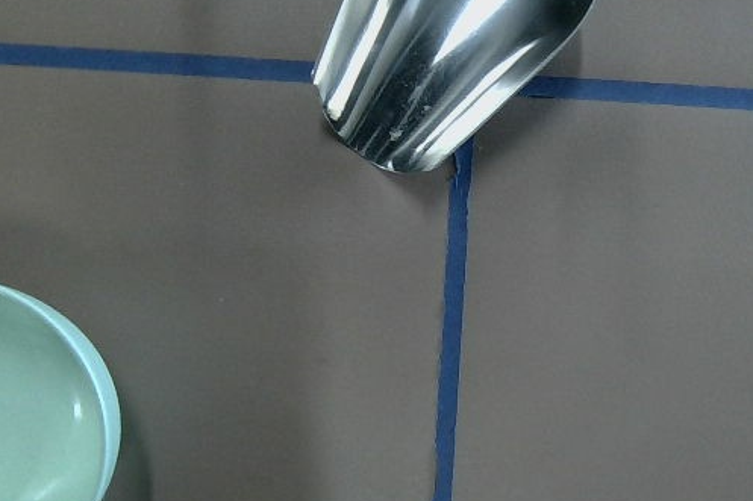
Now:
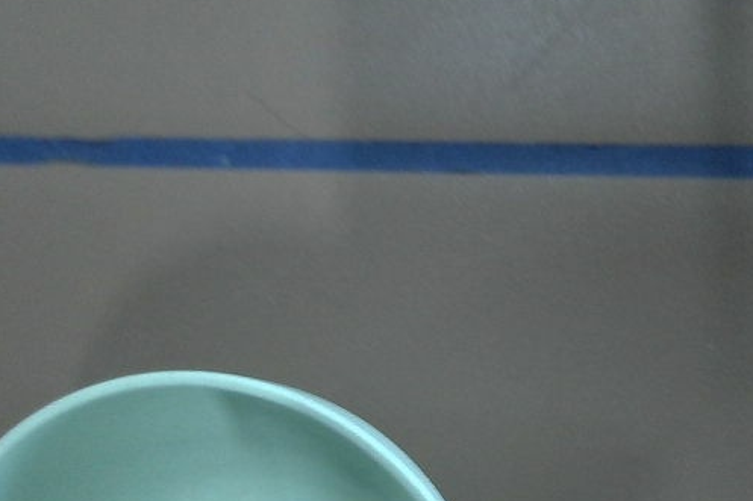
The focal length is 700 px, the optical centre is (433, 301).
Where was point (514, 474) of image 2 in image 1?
[60, 262]
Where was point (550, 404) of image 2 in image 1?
[83, 217]
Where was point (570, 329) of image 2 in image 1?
[95, 168]
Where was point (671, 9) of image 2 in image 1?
out of view
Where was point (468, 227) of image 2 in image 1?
[29, 99]
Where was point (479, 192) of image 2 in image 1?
[35, 76]
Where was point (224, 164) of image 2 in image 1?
out of view
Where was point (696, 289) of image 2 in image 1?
[174, 145]
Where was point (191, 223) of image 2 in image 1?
out of view
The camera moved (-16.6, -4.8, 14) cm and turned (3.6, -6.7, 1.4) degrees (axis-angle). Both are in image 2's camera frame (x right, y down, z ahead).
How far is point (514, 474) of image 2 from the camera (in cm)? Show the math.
Same point in image 1: (60, 262)
Lens distortion: small
Corrected for the turn = (60, 262) rotated by (-3.6, 6.7, -1.4) degrees = (159, 315)
Disparity in x = 159 - 514 = -355 px
Pixels from centre = 159 - 433 = -274 px
Depth = (focal length × move right - pixels from centre × move ahead) / disparity = (700 × (-16.6) - (-274) × 14) / (-355) = (-11620 - (-3836)) / (-355) = -7784 / (-355) = 21.9 cm
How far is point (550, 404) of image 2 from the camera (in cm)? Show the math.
Same point in image 1: (83, 217)
Lens distortion: small
Corrected for the turn = (83, 217) rotated by (-3.6, 6.7, -1.4) degrees = (180, 272)
Disparity in x = 180 - 550 = -370 px
Pixels from centre = 180 - 433 = -253 px
Depth = (focal length × move right - pixels from centre × move ahead) / disparity = (700 × (-16.6) - (-253) × 14) / (-370) = (-11620 - (-3542)) / (-370) = -8078 / (-370) = 21.8 cm
